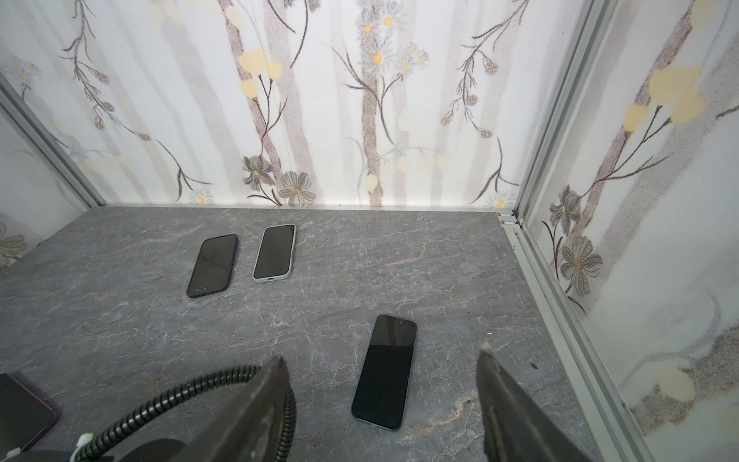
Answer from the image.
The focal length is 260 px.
Input: Estimate how far from the lens point x=261, y=422 is. Tell me briefly.
Output: Somewhere near 0.070 meters.
Input: Say the depth of point x=534, y=281. Tell me briefly.
Output: Approximately 0.517 meters.
Input: how far apart point x=350, y=345 and point x=534, y=281
Tell me briefly.
Output: Close to 0.373 meters.
